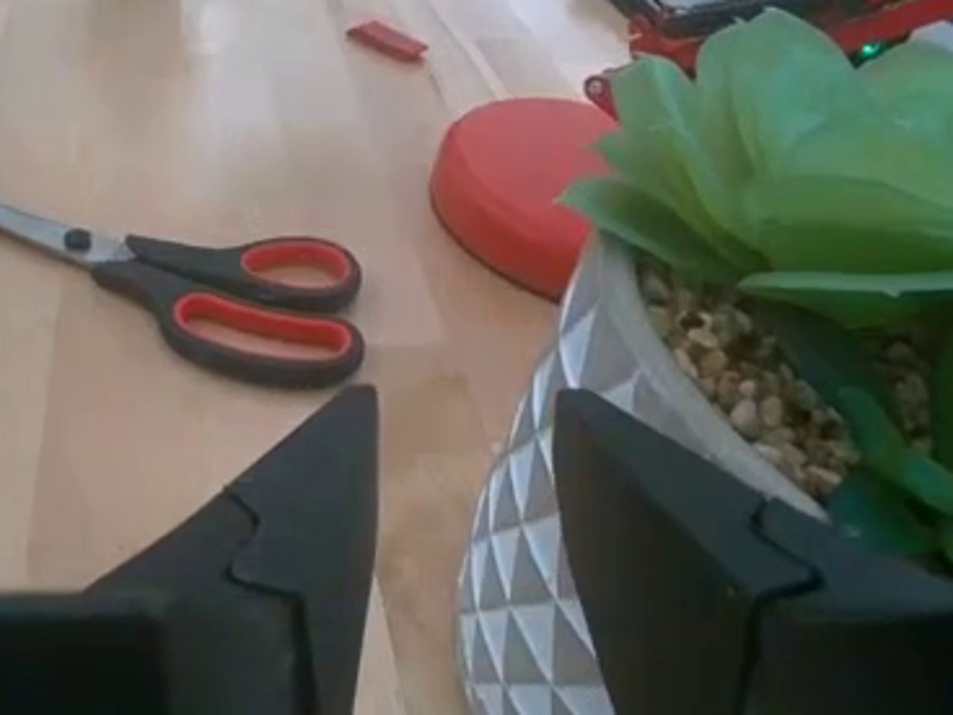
If a sideways scanning beam hits the plant near 894,185 after the scissors near 192,283, is it travelling toward the left or right?

Right

If this were one lens of a stereo pair, which would show the larger disparity between left and right images: the plant near 894,185 or the scissors near 192,283?

The plant

Which border of the frame, right or left, lies furthest from the scissors near 192,283?

Right

To push the plant near 894,185 toward the gripper, which side of it should your hand go on, left or right, as seen from the camera?

Right

Which of the scissors near 192,283 or the plant near 894,185 could a straight wire from the camera reach using the shorter length?

The plant

